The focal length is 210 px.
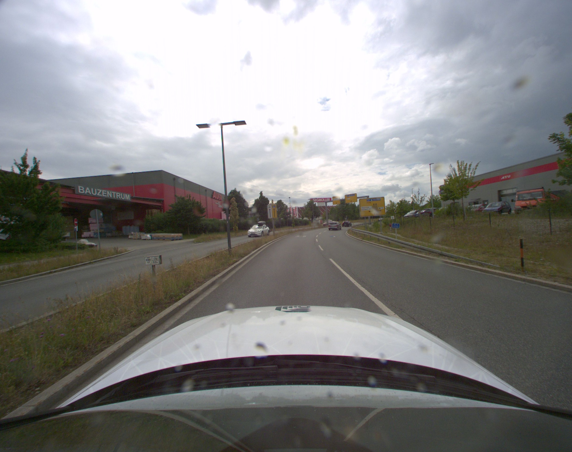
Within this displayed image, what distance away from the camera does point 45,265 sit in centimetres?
845

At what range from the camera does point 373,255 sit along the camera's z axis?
10.2m

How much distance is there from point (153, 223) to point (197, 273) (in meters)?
31.8

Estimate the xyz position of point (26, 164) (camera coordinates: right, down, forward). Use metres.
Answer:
(-18.63, -4.16, 15.12)

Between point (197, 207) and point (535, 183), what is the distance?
49975mm

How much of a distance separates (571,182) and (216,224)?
43.4m

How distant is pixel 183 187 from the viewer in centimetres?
4518

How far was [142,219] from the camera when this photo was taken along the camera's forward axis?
3793 centimetres

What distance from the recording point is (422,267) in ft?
23.8

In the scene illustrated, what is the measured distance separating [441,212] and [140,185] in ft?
155

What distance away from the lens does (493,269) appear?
20.5 feet

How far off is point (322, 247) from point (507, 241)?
8901 mm

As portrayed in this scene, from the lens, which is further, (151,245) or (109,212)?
(109,212)

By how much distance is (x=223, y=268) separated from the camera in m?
7.17

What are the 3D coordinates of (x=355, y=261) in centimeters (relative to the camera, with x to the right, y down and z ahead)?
(264, 149, 867)

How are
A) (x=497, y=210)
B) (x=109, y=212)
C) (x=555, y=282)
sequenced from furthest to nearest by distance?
(x=109, y=212), (x=497, y=210), (x=555, y=282)

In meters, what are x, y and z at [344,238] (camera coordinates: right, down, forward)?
(5.34, 1.35, 21.05)

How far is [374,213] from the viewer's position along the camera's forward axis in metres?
23.5

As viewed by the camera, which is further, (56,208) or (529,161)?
(529,161)

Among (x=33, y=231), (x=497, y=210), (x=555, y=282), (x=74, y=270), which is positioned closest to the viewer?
(x=555, y=282)

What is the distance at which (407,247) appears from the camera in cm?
1173

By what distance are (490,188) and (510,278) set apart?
45235 mm

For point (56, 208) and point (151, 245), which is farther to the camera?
point (151, 245)
